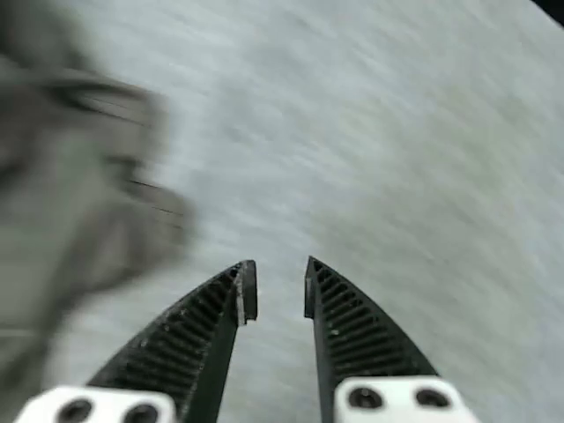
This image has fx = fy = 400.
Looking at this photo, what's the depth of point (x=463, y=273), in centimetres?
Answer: approx. 24.0 cm
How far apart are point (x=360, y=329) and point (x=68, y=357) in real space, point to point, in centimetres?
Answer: approx. 17.4 cm
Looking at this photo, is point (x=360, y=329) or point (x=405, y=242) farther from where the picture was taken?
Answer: point (x=405, y=242)
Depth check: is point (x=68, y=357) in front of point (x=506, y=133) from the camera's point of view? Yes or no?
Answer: yes
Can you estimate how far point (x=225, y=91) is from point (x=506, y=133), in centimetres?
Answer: approx. 17.0 cm
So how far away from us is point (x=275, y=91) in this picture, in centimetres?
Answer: approx. 22.3 cm
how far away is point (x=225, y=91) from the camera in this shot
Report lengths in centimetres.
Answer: approx. 21.9 cm
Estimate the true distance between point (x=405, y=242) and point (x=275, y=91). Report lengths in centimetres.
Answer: approx. 11.5 cm
